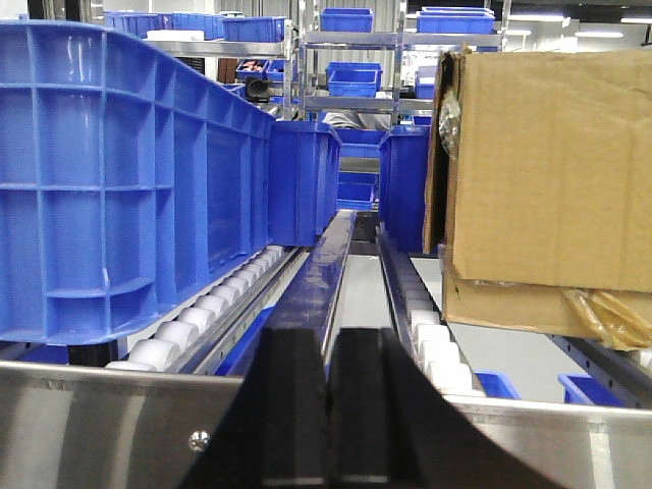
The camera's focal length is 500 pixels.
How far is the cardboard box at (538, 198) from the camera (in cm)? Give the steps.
True span ≈ 19.3 cm
Edges: (538, 52), (538, 332)
Span in pixels = 332 − 52 = 280 px
Distance = focal length × true span / span in pixels = 500 × 19.3 / 280 = 34.5 cm
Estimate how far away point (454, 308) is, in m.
0.367
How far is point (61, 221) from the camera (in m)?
0.262
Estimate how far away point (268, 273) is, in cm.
58.9
